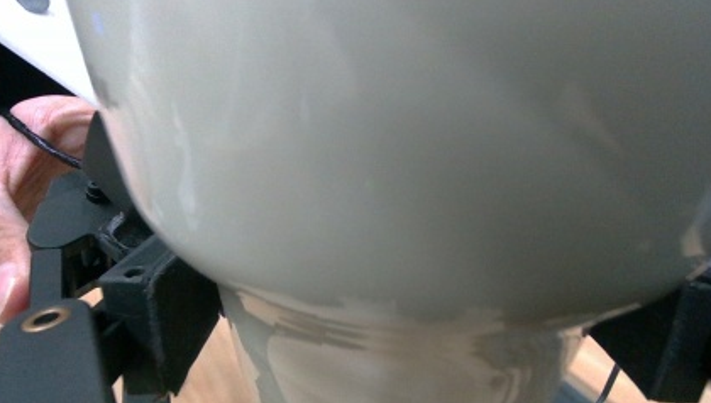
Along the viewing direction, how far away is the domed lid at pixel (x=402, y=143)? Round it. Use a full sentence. From where the picture was taken, the domed lid at pixel (x=402, y=143) is about 4 centimeters away.
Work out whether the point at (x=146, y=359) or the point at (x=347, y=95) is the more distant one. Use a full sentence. Measured from the camera, the farther of the point at (x=146, y=359) and the point at (x=347, y=95) is the point at (x=146, y=359).
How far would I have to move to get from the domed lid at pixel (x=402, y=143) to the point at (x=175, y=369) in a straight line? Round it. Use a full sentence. A straight line from the domed lid at pixel (x=402, y=143) to the point at (x=175, y=369) would be 6 centimeters long.
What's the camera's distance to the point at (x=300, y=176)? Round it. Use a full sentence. The camera depth at the point at (x=300, y=176) is 5 centimeters.
